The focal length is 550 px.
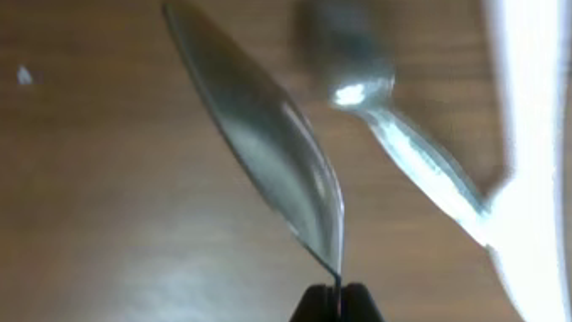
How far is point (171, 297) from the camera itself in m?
0.258

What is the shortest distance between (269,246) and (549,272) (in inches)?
4.72

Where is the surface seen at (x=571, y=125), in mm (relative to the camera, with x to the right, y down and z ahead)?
(107, -13, 195)

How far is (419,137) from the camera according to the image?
0.675 feet

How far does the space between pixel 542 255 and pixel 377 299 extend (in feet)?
0.240

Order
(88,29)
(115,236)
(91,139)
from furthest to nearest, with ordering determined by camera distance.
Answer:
(115,236) > (91,139) > (88,29)

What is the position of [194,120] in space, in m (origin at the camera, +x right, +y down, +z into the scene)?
(-0.034, -0.016, 0.214)

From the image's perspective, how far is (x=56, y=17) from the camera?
7.95 inches

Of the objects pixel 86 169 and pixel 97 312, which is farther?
pixel 97 312

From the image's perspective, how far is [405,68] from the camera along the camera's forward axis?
0.634 ft

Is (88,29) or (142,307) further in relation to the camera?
(142,307)

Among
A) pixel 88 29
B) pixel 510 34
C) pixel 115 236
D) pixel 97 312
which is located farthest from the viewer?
pixel 97 312

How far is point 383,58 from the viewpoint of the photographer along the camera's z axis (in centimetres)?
19.2

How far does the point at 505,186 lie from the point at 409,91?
0.184 ft

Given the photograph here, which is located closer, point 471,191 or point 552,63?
point 552,63

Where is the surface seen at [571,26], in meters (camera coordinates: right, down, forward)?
(0.099, -0.047, 0.178)

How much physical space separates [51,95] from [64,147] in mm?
22

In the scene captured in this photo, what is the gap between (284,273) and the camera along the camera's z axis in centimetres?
24.3

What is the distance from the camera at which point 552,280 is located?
229 mm

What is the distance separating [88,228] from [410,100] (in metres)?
0.146

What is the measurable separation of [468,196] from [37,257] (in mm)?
187

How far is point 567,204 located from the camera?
0.211 meters

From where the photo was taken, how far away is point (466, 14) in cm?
18.2
